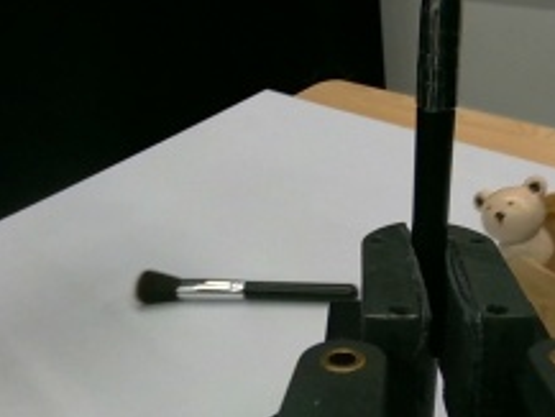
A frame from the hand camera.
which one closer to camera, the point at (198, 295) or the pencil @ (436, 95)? The pencil @ (436, 95), by the look of it.
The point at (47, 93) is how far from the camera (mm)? The camera is 1130 mm from the point at (47, 93).
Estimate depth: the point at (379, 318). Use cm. I'd estimate 7.8 cm.
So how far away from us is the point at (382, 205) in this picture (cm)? The point at (382, 205) sits about 42.1 cm away.
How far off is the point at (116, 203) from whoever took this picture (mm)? It's 508 mm away.
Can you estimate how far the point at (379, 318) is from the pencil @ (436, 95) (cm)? I get 3.8 cm.
